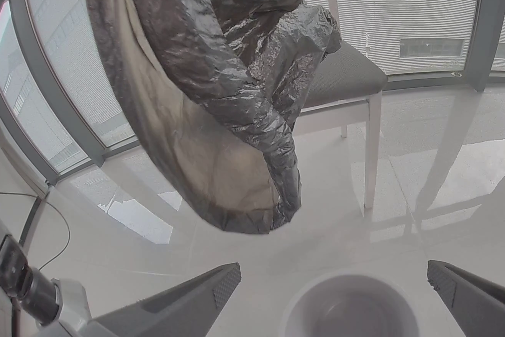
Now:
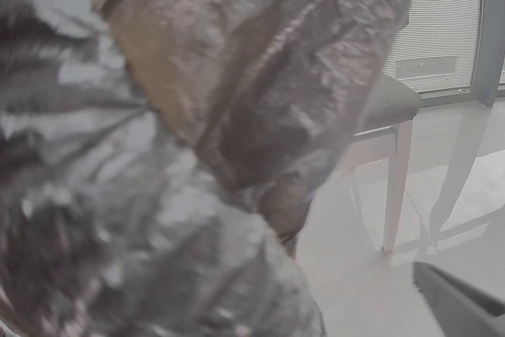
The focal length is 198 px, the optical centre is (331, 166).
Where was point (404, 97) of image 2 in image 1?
[375, 78]
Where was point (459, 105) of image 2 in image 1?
[452, 88]
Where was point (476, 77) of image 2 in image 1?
[469, 62]
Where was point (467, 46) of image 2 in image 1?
[463, 33]
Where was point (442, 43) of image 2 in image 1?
[439, 28]
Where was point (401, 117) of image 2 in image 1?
[370, 90]
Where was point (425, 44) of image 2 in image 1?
[422, 28]
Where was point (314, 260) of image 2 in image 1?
[308, 214]
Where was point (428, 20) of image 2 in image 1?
[426, 6]
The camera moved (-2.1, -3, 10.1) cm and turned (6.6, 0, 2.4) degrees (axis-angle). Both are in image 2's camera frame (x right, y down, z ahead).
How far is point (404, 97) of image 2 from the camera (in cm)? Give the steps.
Same point in image 1: (375, 78)
Lens distortion: too large to triangulate
Estimated depth ≈ 22.7 cm
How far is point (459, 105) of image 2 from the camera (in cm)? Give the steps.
Same point in image 1: (452, 88)
Lens distortion: too large to triangulate
Estimated depth ≈ 104.8 cm
